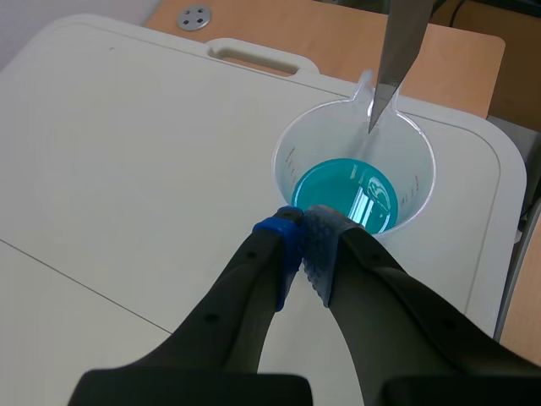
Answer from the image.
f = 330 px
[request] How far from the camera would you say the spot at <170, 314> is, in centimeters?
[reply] ~25.8 cm
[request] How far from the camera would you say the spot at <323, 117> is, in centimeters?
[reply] ~22.7 cm
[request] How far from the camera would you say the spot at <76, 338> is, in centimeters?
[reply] ~25.9 cm
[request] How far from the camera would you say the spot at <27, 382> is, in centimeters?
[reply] ~25.1 cm
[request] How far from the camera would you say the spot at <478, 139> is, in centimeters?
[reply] ~28.4 cm
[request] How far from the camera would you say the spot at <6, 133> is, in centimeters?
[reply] ~35.1 cm
